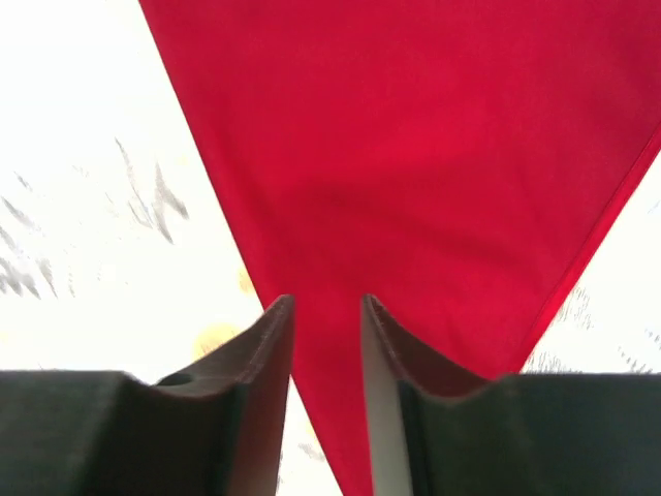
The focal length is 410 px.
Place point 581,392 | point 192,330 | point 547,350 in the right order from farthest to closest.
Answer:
point 192,330 > point 547,350 > point 581,392

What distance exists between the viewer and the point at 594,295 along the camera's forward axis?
22.3 centimetres

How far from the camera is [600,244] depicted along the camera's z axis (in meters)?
0.22

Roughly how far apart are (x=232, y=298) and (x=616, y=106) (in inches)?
9.16

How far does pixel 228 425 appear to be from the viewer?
55 millimetres

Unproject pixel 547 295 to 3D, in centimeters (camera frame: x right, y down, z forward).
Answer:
(12.1, 2.4, 22.5)

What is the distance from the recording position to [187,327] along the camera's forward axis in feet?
0.84

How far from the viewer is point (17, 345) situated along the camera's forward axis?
0.28 meters

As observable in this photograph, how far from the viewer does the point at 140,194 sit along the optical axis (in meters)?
0.24

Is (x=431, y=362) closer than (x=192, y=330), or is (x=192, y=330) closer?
(x=431, y=362)

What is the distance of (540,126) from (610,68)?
0.04 meters

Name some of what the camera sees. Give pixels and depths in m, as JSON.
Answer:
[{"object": "napkin", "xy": [413, 156], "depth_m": 0.219}]

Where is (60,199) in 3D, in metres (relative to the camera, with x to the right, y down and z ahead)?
(-0.169, -0.033, 0.250)

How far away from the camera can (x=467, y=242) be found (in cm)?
22.4

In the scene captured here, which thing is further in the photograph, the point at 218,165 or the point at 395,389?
the point at 218,165

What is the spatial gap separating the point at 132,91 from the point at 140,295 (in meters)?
0.12

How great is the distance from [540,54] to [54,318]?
33.0cm

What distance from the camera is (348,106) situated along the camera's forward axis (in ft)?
0.72
